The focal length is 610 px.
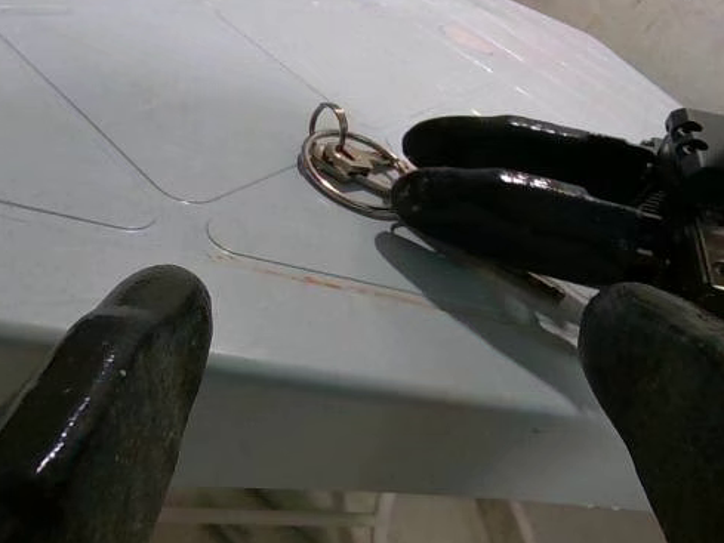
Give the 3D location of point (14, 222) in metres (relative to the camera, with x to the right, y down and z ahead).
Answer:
(-0.069, -0.010, 0.117)

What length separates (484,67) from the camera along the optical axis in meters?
0.422

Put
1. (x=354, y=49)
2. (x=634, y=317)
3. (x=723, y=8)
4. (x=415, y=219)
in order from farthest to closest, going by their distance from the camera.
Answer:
(x=723, y=8), (x=354, y=49), (x=415, y=219), (x=634, y=317)

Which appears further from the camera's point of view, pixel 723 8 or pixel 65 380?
pixel 723 8

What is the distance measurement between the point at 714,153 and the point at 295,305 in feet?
0.376

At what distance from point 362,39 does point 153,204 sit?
0.239m

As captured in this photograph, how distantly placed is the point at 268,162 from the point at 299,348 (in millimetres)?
77

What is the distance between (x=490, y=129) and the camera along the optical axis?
7.15 inches

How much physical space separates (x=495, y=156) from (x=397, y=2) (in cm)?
34.8

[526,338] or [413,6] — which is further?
[413,6]

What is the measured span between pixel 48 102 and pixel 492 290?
133 millimetres

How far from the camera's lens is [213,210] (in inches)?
5.88

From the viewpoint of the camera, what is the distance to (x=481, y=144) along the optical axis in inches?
7.22

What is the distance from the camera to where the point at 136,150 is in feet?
0.530

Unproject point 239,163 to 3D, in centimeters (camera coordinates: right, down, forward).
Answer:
(-3.6, -3.2, 17.5)

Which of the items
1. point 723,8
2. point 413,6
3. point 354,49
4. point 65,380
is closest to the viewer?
point 65,380

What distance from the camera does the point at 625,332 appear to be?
0.091m

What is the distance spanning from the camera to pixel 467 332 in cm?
14.6

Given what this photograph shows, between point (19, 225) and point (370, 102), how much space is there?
0.579ft

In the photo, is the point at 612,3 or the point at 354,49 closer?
the point at 354,49

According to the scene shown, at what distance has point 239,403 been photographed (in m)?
0.115

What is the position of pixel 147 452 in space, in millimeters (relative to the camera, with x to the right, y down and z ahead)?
(-27, 22, 74)

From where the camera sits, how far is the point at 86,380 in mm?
63
